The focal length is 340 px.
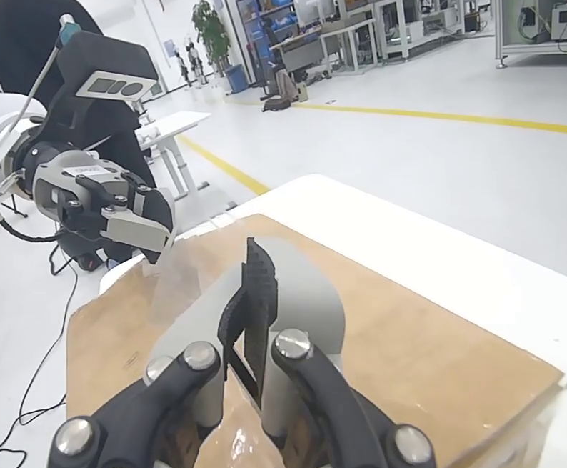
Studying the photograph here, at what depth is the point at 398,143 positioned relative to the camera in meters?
2.46

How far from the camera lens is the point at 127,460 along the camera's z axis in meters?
0.06

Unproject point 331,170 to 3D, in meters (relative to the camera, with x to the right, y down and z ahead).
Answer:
(0.310, -0.427, 2.414)

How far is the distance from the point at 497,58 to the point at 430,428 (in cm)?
377.3

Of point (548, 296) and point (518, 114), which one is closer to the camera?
point (548, 296)

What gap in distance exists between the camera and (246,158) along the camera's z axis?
125.74 inches

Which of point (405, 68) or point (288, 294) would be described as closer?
point (288, 294)

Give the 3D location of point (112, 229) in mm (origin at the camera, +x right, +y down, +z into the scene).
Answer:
(-136, -4, 259)

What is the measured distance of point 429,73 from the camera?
142.36 inches

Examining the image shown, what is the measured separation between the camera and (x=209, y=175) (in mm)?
3140

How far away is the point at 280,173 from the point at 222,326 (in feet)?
8.55

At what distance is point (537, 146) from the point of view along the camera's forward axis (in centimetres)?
190.1

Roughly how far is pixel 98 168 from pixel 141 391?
26.4 cm

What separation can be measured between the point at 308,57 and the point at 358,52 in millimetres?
738

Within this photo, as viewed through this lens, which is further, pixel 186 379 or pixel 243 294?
pixel 243 294

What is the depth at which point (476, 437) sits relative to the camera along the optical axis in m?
0.14

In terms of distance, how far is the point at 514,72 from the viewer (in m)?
2.91

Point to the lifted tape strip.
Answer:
(191, 299)
